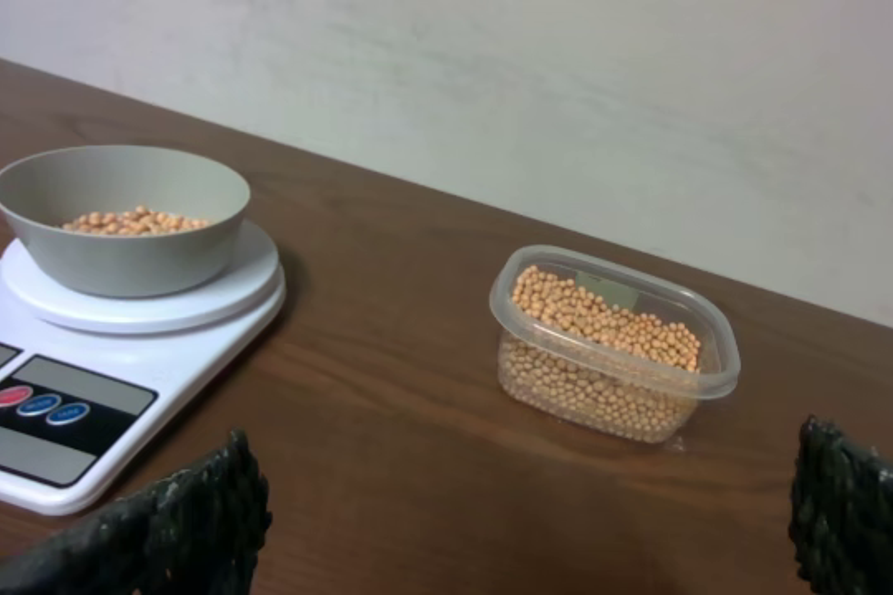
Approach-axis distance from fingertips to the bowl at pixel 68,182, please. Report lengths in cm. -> approximately 24.0 centimetres
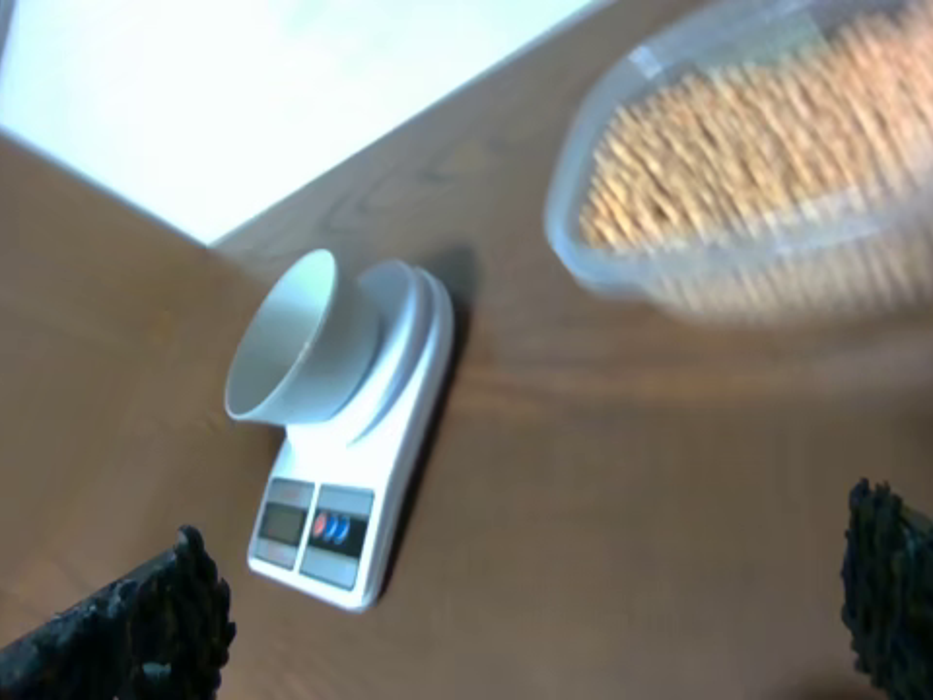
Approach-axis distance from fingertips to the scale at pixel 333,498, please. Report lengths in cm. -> approximately 23.8 centimetres
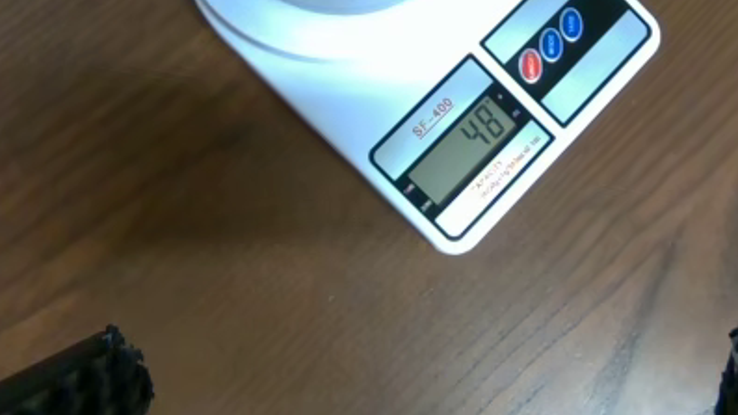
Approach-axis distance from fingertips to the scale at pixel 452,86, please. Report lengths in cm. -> approximately 18.9 centimetres
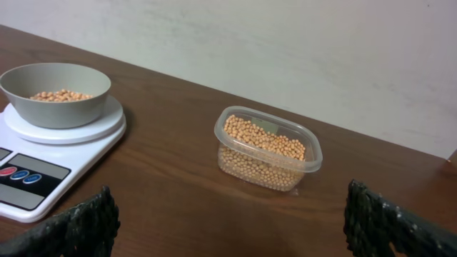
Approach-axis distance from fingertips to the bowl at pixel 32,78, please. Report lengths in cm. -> approximately 24.0 centimetres
